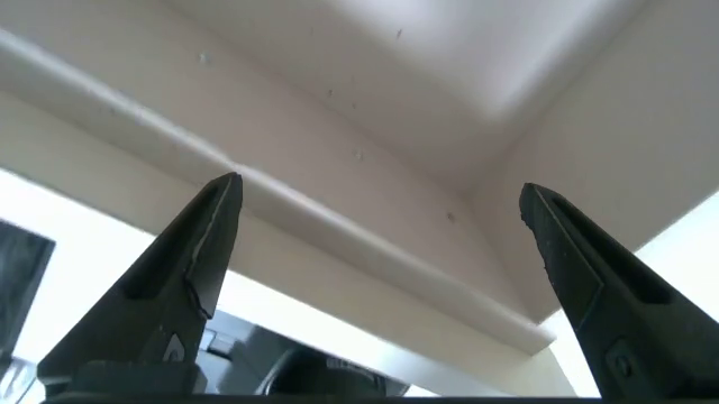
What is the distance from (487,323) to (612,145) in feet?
0.383

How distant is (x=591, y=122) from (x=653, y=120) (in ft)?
0.117

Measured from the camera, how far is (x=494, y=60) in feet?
0.826

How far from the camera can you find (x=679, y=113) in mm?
172

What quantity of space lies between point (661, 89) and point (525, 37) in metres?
0.090

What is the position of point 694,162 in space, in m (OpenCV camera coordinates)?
(0.143, -0.016, 0.156)

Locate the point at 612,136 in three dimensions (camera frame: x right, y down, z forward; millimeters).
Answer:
(138, -34, 198)

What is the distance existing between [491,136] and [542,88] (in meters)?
0.046

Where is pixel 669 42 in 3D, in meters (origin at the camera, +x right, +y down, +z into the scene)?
(0.164, -0.083, 0.194)

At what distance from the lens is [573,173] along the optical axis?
0.210 metres

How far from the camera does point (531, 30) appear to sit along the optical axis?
0.243 metres

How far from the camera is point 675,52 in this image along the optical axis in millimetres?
188

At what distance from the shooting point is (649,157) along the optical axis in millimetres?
175

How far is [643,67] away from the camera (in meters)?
0.202

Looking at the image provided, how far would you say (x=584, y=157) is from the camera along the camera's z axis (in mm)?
208

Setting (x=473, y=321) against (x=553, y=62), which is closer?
(x=473, y=321)

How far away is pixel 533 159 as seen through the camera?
24.4 centimetres

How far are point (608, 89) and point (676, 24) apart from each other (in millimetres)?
41
